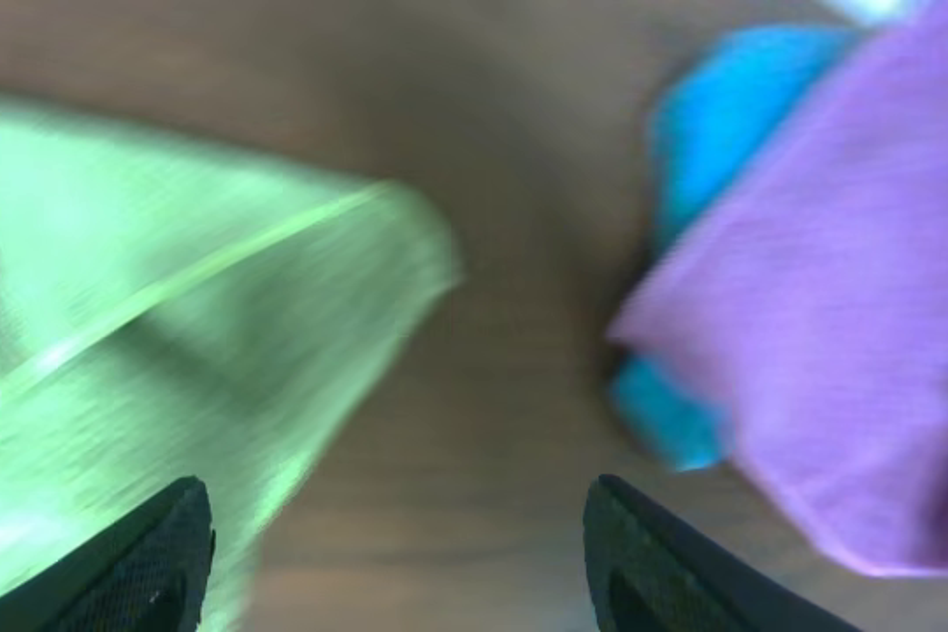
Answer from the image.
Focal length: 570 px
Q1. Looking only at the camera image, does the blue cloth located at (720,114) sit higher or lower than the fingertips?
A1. higher

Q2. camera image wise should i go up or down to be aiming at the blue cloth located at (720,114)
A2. up

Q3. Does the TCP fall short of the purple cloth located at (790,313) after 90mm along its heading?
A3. yes

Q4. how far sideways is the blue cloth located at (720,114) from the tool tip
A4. 128mm to the right

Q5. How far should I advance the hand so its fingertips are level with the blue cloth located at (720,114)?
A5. 161mm

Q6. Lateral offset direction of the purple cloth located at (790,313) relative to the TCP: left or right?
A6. right

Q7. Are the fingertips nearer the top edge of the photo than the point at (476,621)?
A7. yes

